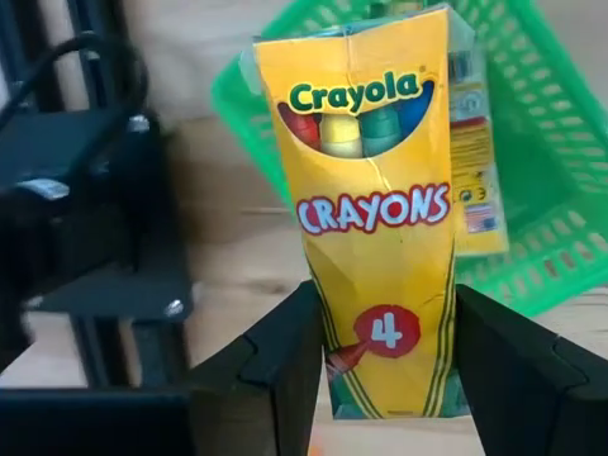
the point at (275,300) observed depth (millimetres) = 261
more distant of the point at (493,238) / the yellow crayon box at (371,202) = point at (493,238)
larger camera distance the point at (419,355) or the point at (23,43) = point at (23,43)
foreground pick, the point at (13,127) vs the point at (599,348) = point at (599,348)
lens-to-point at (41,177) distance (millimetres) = 241
